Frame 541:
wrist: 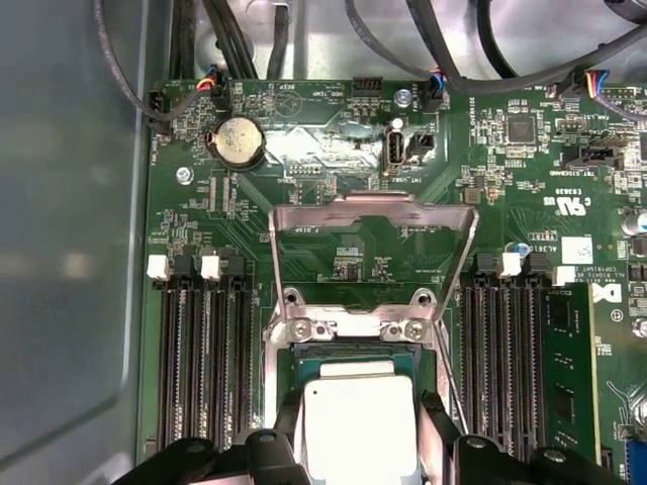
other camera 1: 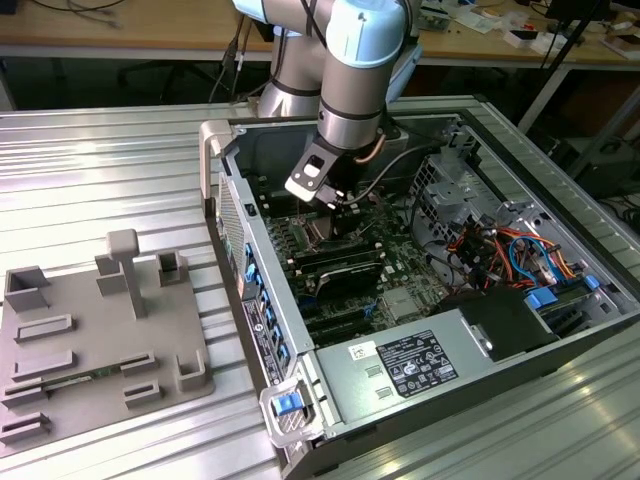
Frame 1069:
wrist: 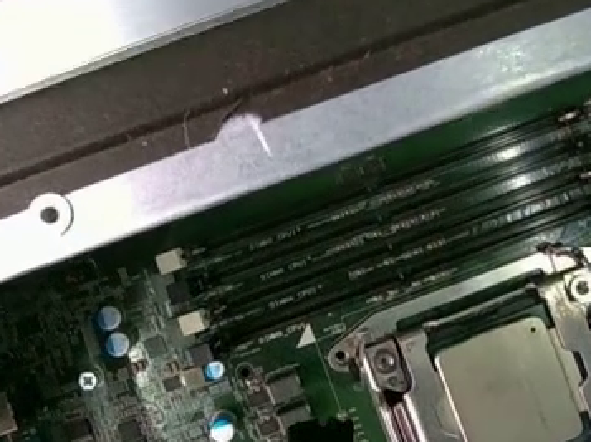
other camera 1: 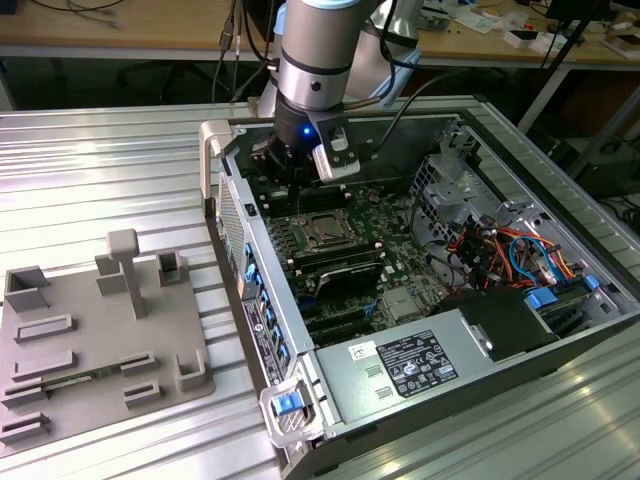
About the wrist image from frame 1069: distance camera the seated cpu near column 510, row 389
21.8 centimeters
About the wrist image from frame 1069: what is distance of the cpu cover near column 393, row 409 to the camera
21.9 centimeters
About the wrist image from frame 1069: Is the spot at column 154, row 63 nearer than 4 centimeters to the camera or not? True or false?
false
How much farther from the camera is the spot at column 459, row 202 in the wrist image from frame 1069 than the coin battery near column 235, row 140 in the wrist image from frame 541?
5.5 centimeters
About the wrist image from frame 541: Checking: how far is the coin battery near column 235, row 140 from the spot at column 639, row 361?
19.3 centimeters
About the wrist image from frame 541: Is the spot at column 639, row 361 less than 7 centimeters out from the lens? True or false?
false
